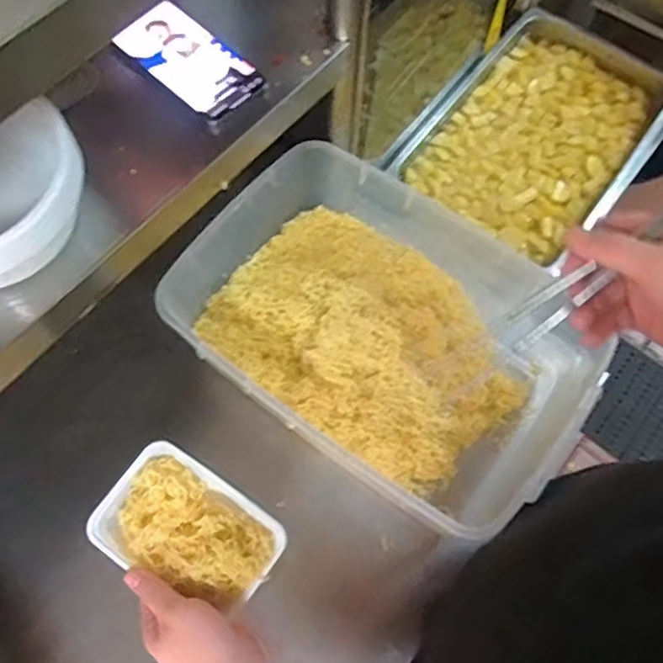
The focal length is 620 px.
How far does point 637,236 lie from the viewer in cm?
42.0

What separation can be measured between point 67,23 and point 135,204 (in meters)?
0.170

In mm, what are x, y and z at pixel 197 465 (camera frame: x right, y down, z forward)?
(-133, 133, 614)

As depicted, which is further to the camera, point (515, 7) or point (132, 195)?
point (515, 7)

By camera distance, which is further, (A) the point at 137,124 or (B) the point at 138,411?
(B) the point at 138,411

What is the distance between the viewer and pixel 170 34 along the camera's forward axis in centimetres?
59.5

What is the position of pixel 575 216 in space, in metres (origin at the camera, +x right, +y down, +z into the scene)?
(0.418, -0.197, 1.062)

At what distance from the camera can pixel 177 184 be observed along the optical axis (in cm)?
63.2

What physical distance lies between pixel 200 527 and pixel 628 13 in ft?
3.943

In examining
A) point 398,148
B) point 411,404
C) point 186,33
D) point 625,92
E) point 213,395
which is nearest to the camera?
point 186,33

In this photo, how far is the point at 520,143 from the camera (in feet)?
3.619

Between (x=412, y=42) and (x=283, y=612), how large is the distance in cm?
100.4

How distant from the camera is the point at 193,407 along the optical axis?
0.800 m

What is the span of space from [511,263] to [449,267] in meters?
0.083

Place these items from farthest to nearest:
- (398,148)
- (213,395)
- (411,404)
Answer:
(398,148), (213,395), (411,404)

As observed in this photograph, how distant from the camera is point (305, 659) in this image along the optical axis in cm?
67.1

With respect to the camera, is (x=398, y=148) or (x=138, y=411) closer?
(x=138, y=411)

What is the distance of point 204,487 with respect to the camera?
61.6cm

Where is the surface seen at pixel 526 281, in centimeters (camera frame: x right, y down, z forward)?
(22.5, -5.8, 71.7)

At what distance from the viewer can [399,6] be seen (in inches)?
46.12

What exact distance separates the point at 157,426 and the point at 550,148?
81.9cm

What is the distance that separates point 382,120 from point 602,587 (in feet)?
3.074

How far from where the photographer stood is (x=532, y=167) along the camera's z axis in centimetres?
107.8
